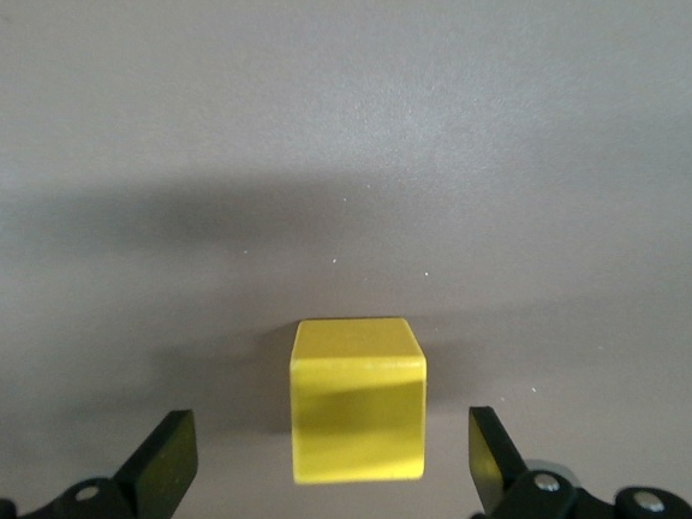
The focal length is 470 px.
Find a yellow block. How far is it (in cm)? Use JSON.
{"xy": [358, 370], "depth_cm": 16.1}
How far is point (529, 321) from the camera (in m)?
0.216
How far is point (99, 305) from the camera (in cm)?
20.1
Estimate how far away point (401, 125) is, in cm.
19.7
